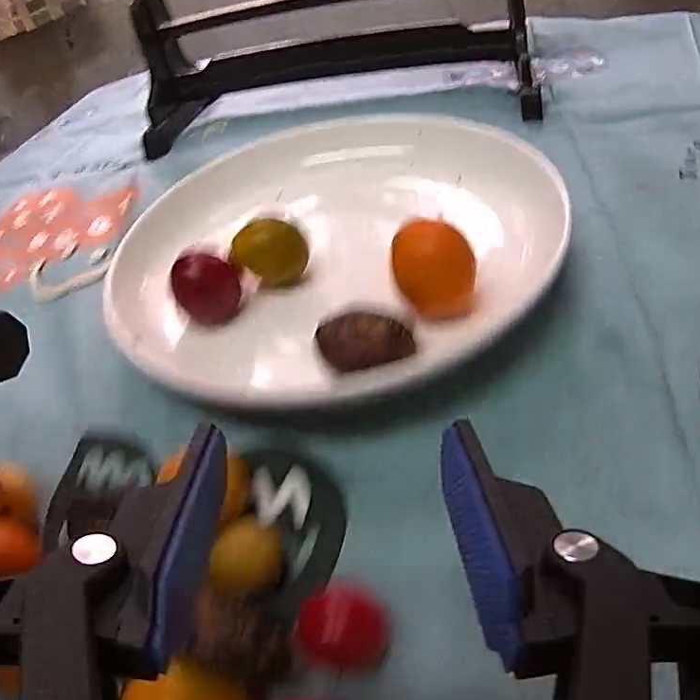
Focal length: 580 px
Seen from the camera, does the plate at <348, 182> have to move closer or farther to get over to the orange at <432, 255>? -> closer
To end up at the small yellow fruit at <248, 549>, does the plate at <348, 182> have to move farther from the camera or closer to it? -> closer
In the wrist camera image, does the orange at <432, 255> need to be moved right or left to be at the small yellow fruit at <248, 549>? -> left
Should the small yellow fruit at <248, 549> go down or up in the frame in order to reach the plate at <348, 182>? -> up
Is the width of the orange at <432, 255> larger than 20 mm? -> yes
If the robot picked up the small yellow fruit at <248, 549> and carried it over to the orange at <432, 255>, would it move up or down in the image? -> up
